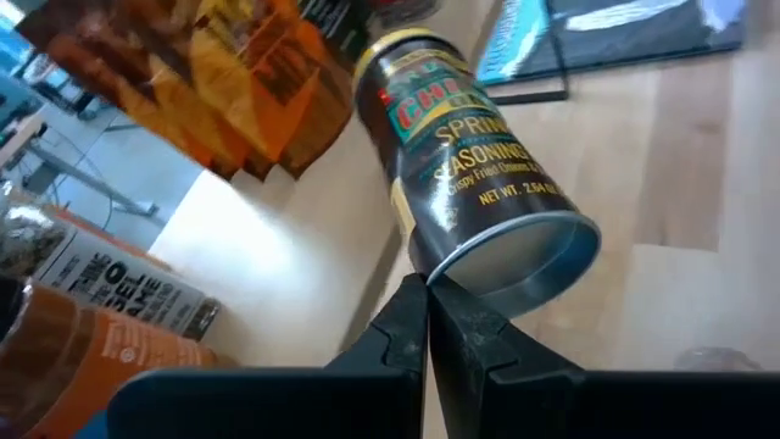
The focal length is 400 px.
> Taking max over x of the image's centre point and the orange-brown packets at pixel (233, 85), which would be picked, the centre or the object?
the centre
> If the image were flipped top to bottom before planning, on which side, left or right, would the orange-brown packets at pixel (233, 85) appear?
left
